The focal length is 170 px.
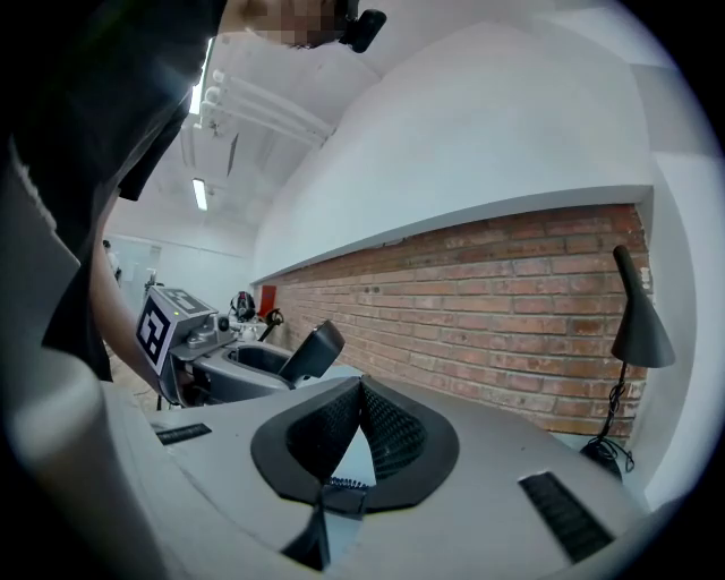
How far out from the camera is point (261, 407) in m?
0.063

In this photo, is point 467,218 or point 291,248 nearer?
point 467,218

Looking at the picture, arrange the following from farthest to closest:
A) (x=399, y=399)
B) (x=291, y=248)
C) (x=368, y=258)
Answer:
(x=291, y=248) → (x=368, y=258) → (x=399, y=399)

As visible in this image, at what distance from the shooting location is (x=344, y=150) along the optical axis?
1.040 metres

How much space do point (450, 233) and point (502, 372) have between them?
20.06 inches

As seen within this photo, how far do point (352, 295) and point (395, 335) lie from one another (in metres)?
0.365

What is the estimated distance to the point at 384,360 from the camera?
75.4 cm

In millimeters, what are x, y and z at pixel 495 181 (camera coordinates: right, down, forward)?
(374, -304, 365)

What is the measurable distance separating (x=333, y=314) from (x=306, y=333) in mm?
446

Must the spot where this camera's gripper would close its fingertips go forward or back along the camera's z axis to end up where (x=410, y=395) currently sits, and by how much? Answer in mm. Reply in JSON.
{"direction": "back", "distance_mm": 25}

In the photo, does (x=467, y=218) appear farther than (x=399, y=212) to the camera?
No

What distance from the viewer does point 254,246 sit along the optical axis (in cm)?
382.6

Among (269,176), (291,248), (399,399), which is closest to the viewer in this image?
(399,399)

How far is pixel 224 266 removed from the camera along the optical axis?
3389mm

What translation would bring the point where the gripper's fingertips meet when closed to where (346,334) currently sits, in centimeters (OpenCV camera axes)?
(-9.5, 21.6, 87.7)

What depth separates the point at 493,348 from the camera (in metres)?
0.445

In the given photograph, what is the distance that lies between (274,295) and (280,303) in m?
0.318

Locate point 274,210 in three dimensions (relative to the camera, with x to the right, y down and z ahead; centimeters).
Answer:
(-151.2, -134.7, 257.7)

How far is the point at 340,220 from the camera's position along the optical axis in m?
0.937

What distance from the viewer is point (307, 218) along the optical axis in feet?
4.363

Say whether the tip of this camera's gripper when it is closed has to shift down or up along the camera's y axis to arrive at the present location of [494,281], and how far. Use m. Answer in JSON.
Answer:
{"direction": "up", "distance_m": 0.077}

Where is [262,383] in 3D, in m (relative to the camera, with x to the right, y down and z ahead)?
(-0.083, 0.077, 0.118)

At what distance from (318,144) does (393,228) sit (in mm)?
1593

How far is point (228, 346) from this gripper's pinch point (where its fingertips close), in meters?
0.155

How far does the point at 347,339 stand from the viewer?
3.179 ft

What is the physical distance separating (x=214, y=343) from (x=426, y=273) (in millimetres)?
667

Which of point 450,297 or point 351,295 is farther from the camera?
point 351,295
